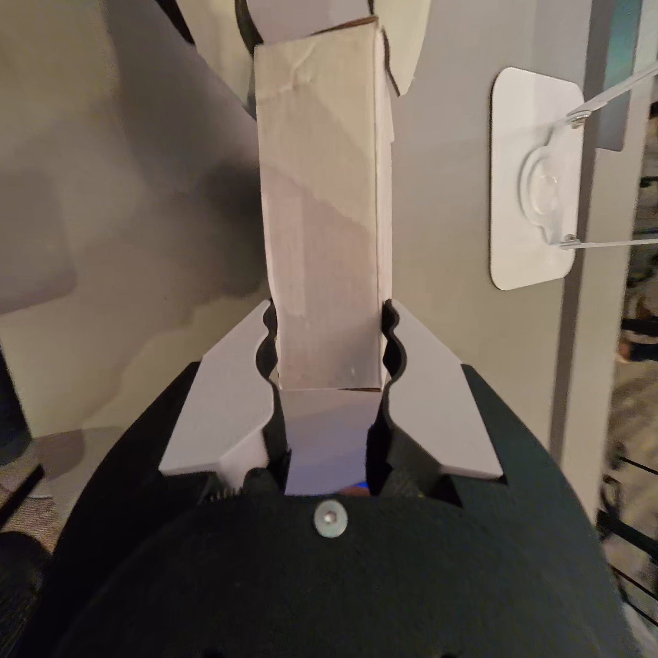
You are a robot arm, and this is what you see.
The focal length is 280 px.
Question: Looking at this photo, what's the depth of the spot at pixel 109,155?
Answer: Approximately 16.4 centimetres.

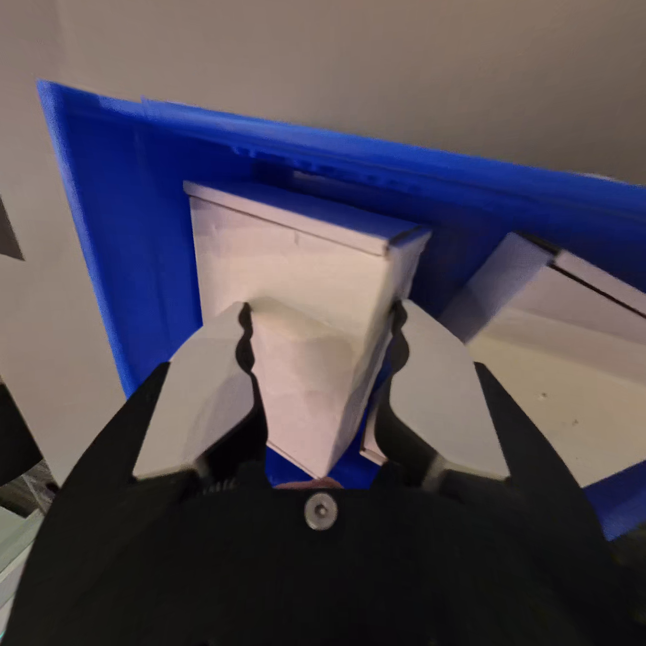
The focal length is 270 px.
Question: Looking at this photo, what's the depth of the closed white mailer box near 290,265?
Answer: Approximately 11.5 centimetres.

